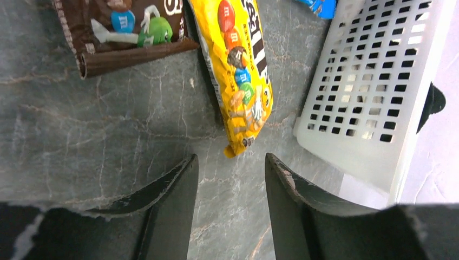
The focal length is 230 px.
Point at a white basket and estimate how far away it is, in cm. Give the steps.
Location: (356, 127)
Endpoints: (316, 70), (424, 102)
Size in the image = √((424 − 316)² + (102 − 70)²) = 113 px
Physical size ≈ 10.5 cm
Depth = focal length × physical size / size in the image = 230 × 10.5 / 113 = 21.4 cm
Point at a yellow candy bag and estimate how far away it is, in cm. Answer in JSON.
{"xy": [227, 17], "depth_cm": 11.5}
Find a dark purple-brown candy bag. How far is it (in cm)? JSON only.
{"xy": [123, 33], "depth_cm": 8.5}
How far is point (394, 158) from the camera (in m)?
0.166
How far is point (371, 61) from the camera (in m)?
0.204
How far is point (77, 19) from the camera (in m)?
0.075
